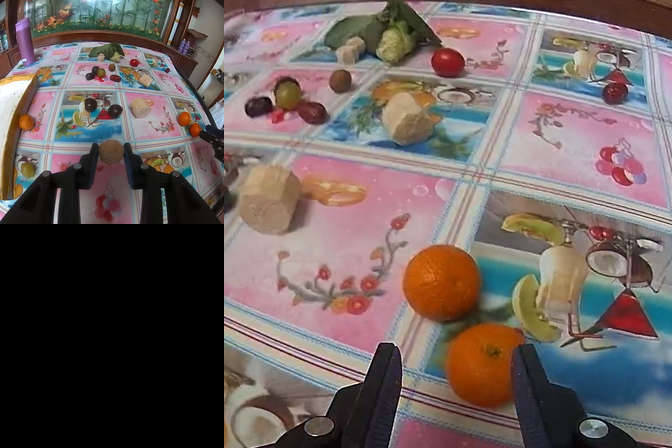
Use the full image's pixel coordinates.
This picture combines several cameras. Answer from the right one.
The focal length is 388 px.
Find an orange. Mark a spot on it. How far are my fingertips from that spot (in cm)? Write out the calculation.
Where the fingertips would meet: pixel (454, 360), depth ~ 12.9 cm
Orange: pixel (485, 367), depth ~ 14.3 cm
Forward = object depth - fingertip depth = 14.3 - 12.9 = 1.4 cm
Right of the fingertips ~ 1.2 cm
Down from the fingertips ~ 0.7 cm
Straight-line distance = sqrt(forward**2 + right**2 + down**2) = sqrt(1.4**2 + 1.2**2 + 0.7**2) = 2.0 cm
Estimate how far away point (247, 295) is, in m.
0.194
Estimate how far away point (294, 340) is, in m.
0.177
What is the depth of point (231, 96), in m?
0.353
